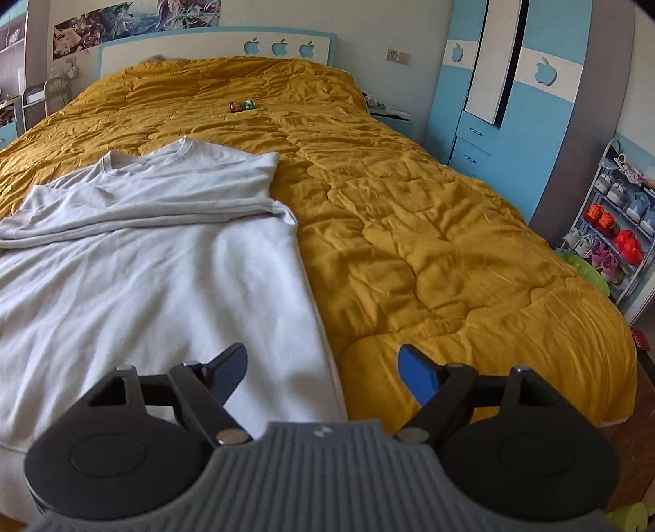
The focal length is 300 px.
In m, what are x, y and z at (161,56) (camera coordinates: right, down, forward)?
(-1.005, -1.347, 1.309)

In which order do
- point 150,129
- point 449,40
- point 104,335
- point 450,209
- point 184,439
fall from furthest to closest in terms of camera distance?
point 449,40, point 150,129, point 450,209, point 104,335, point 184,439

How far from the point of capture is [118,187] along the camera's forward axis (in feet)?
1.31

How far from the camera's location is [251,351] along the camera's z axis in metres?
0.18

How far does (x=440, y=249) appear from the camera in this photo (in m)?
0.31

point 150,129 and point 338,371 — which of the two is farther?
point 150,129

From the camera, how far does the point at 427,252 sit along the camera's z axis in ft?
1.01

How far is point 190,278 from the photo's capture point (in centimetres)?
23.7

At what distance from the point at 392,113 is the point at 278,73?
0.71 m

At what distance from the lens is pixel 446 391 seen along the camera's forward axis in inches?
3.01

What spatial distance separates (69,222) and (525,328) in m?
0.52

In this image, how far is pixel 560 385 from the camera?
0.590ft

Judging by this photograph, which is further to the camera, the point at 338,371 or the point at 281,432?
the point at 338,371

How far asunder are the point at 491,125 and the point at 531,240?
1401mm

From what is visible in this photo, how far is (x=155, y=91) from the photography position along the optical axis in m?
1.14

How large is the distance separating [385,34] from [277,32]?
28.45 inches

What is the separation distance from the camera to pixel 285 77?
1368 mm

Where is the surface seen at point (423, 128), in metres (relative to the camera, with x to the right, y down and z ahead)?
(0.742, -1.128, 2.061)

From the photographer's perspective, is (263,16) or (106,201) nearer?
(106,201)

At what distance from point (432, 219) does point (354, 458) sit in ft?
1.37

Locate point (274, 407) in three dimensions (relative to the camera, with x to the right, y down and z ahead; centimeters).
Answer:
(-2.8, 7.1, 15.3)

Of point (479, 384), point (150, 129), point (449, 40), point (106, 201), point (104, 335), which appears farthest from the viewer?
point (449, 40)

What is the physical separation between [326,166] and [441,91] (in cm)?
189.0
